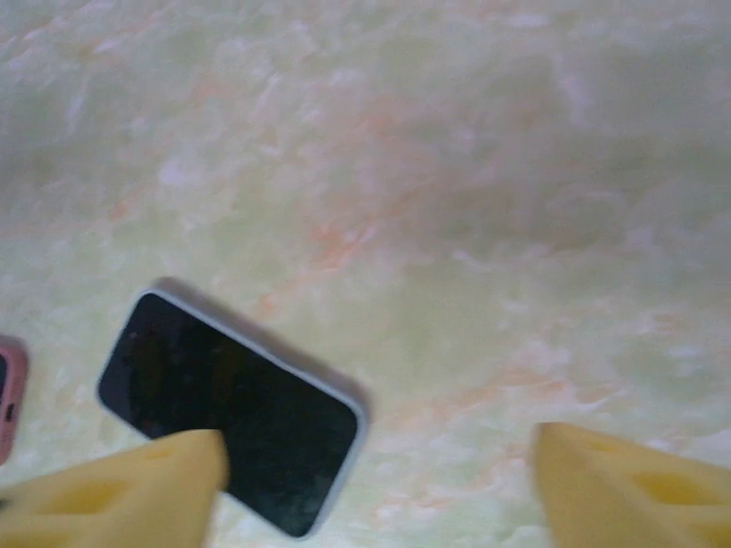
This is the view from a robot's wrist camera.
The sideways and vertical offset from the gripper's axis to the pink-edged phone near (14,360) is 22.1 cm to the left and 9.0 cm down.
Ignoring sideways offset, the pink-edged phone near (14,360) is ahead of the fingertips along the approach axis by 15.6 cm.
